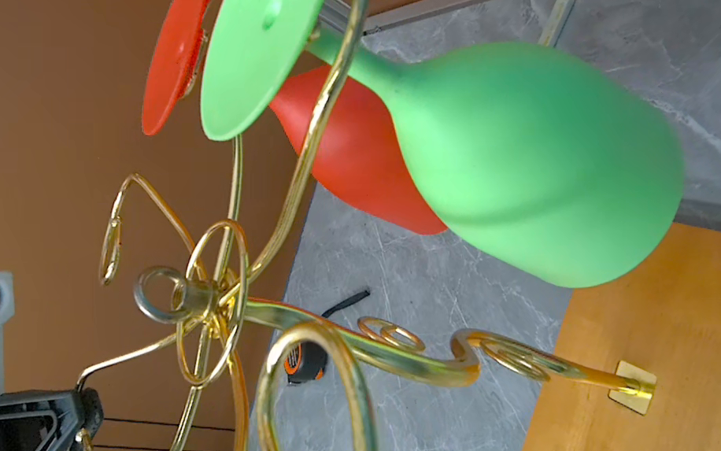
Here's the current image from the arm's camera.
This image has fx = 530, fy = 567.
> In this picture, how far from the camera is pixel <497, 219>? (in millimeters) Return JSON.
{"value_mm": 187}
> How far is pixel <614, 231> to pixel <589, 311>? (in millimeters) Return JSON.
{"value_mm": 227}
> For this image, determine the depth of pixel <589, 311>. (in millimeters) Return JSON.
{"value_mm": 400}
